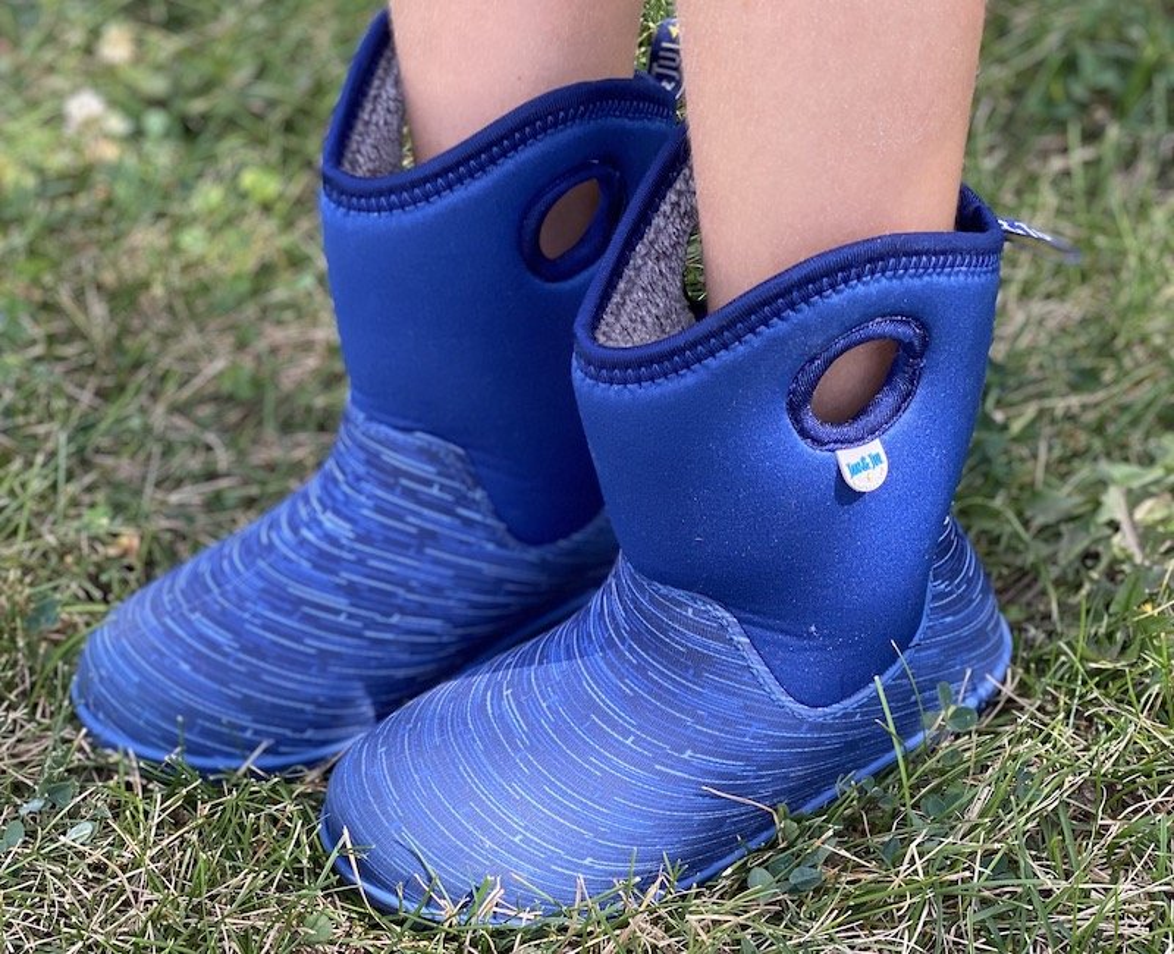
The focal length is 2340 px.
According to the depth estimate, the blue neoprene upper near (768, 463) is 56.5 centimetres from the camera.
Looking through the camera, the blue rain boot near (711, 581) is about 58.8 centimetres away.
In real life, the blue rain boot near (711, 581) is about 22.3 centimetres long.
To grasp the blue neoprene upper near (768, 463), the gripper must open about 9.9 centimetres.
